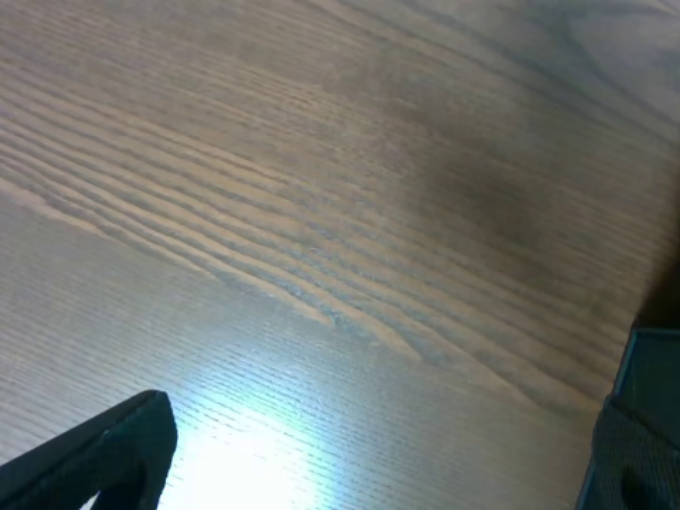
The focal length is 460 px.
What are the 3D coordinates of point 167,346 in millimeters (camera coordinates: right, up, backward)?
(-107, -57, -297)

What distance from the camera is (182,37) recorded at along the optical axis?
12.62 inches

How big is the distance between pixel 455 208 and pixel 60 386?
0.892ft

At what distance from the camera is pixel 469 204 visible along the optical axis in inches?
11.63

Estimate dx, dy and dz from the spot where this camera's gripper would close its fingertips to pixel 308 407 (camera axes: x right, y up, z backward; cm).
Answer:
(-2.7, -6.1, -19.3)

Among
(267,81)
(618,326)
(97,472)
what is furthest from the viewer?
(267,81)

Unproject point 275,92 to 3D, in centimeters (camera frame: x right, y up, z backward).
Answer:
(-4.2, 10.9, -31.2)

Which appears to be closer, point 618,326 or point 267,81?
point 618,326

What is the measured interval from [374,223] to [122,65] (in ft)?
0.66

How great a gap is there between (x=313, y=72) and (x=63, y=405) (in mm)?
265

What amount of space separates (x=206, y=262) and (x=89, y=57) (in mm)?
162

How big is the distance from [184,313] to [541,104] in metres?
0.27

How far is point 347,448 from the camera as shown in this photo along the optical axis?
0.930 feet

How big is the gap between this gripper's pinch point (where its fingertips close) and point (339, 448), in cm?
20.7

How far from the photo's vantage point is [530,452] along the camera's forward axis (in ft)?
0.91

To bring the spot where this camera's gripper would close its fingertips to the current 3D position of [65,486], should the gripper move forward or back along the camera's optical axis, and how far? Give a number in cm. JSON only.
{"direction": "back", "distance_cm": 2.6}

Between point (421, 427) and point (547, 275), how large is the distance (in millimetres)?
126

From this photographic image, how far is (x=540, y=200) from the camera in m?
0.29

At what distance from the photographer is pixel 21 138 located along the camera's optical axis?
1.046ft

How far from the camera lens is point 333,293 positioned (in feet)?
0.97

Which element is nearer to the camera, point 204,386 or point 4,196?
point 204,386

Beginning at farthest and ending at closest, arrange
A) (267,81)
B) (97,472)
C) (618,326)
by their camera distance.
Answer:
(267,81) > (618,326) > (97,472)

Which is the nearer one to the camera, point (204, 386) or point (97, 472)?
point (97, 472)

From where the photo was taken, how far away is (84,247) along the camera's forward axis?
12.12 inches

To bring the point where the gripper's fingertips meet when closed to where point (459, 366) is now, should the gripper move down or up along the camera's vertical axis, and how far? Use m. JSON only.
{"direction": "down", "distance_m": 0.036}

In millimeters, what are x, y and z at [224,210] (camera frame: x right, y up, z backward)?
(-74, 29, -305)

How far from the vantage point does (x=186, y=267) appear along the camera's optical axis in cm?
30.2
